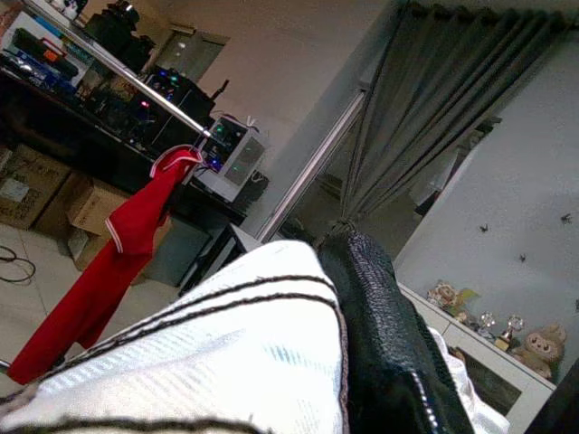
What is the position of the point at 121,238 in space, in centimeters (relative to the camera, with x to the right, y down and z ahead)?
(-38.2, 5.6, 83.4)

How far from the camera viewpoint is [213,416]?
0.06m

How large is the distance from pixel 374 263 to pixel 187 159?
36.10 inches

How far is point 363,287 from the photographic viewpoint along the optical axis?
68mm

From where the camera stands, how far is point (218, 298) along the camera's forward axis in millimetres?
64

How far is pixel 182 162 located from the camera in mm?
933

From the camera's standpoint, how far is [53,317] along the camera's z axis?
0.87 meters

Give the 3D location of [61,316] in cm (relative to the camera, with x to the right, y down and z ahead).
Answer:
(-54.3, 24.3, 87.0)

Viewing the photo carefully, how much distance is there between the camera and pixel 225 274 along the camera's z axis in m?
0.07

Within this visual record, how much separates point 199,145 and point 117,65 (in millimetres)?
291

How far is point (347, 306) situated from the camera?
68mm

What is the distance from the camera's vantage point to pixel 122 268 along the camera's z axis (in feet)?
2.94

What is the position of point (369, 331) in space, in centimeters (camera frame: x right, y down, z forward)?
(1.4, 2.0, 6.2)

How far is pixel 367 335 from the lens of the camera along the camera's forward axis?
6.2 cm
